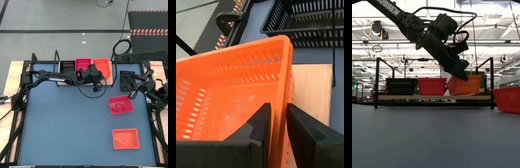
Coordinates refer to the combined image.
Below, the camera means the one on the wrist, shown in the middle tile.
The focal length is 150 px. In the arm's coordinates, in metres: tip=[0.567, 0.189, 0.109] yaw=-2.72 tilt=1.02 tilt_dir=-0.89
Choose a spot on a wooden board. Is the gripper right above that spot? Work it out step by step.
Wooden board: pixel (311, 88)
Where the gripper would land: (278, 111)
Offset right in the image ≈ 0.025 m
Offset up in the image ≈ 0.049 m
Image right, in the arm's axes = (cos(yaw), sin(yaw)) = (cos(-2.72), sin(-2.72)) = (-0.912, -0.409)
Image up, in the arm's axes = (-sin(yaw), cos(yaw)) = (0.409, -0.912)
Move = offset right × image right + offset up × image up = 0.025 × (-0.912, -0.409) + 0.049 × (0.409, -0.912) = (-0.003, -0.055) m
Goal = tip + move = (0.567, 0.189) + (-0.003, -0.055) = (0.564, 0.134) m
Length of the move = √((-0.003)² + (-0.055)²) = 0.055 m
Lined up (within 0.02 m)? 0.055 ≥ 0.02, so no
